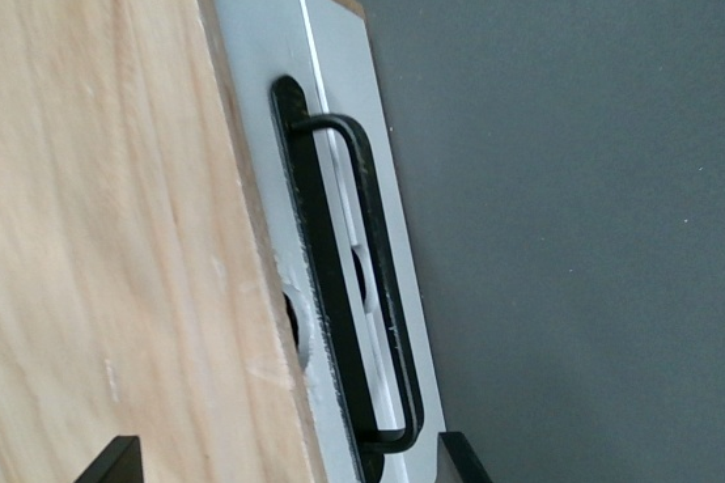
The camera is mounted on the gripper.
**For a two-finger grasp, how wide is the handle near (297, 126)?**
Best guess: 3.7 centimetres.

**Give me a length estimate for the handle near (297, 126).**
Maybe 16.6 centimetres.

